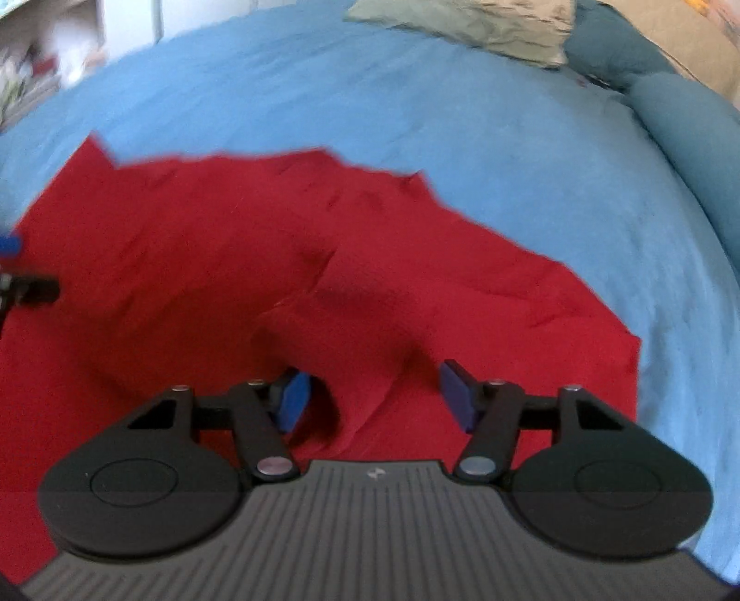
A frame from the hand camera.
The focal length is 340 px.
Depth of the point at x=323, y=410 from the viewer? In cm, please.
12.4 cm
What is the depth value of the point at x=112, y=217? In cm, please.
17.9 cm
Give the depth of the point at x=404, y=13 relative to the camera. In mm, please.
725 mm
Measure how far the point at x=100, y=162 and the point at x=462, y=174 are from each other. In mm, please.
326 mm
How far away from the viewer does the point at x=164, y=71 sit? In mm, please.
398 mm
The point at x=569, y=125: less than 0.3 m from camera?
no
